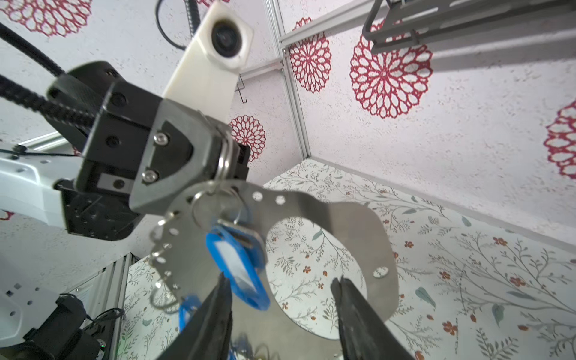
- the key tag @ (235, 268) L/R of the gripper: left
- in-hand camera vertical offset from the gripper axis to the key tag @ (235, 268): up: 1.2 cm
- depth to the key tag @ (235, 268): 9.1 cm
